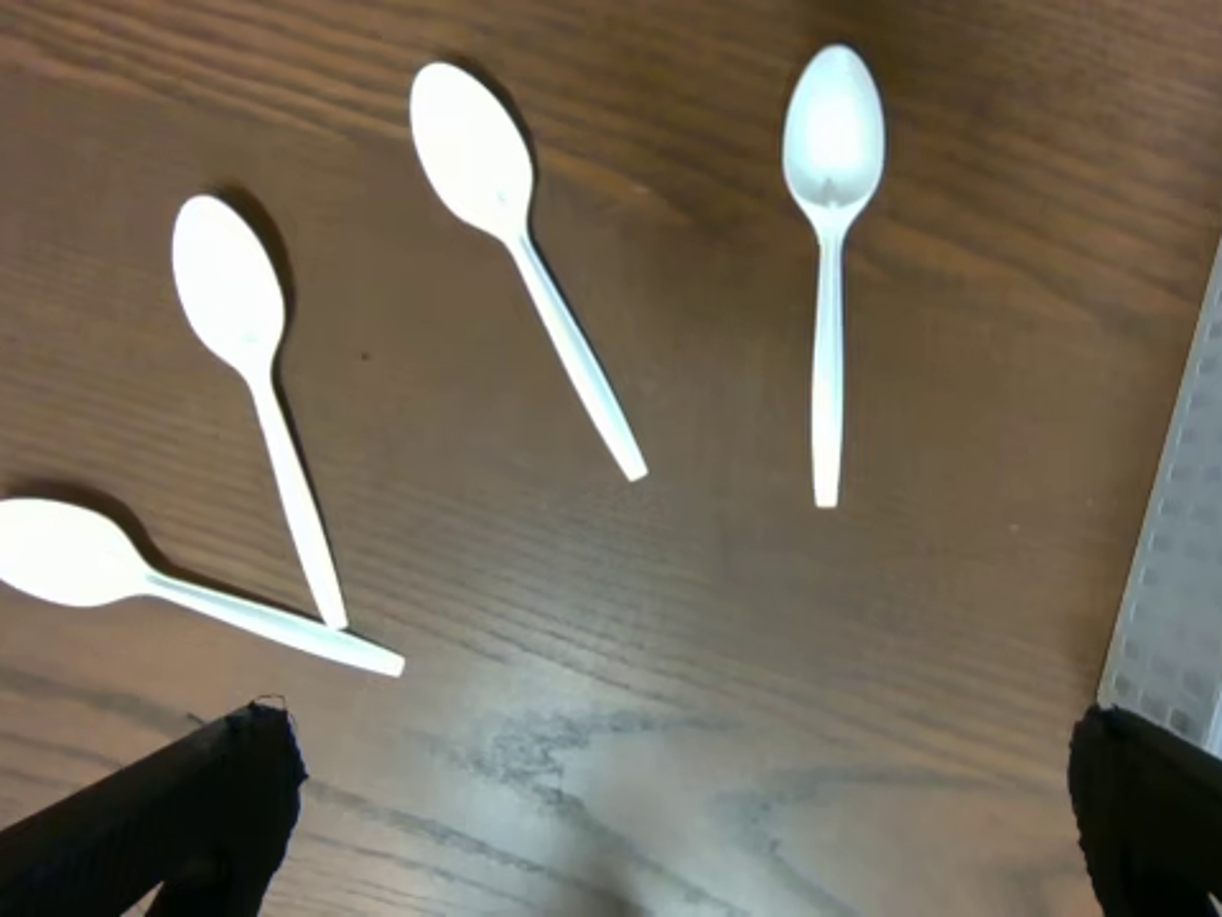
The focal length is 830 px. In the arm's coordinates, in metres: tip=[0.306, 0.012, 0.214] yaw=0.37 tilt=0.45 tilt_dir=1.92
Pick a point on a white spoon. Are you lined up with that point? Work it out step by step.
White spoon: pixel (44, 543)
Where the gripper would land: (667, 546)
Gap right in the picture ≈ -0.237 m
Gap up in the picture ≈ -0.002 m
Picture right, in the arm's axes = (cos(yaw), sin(yaw)) = (cos(0.37), sin(0.37)) = (0.932, 0.362)
Picture up, in the arm's axes = (-sin(yaw), cos(yaw)) = (-0.362, 0.932)
Move = gap right × picture right + gap up × picture up = -0.237 × (0.932, 0.362) + (-0.002) × (-0.362, 0.932) = (-0.220, -0.088) m
New position = tip + move = (0.306, 0.012) + (-0.220, -0.088) = (0.086, -0.076) m
Length of the move = √((-0.220)² + (-0.088)²) = 0.237 m
Lined up (within 0.02 m)? 0.237 ≥ 0.02, so no
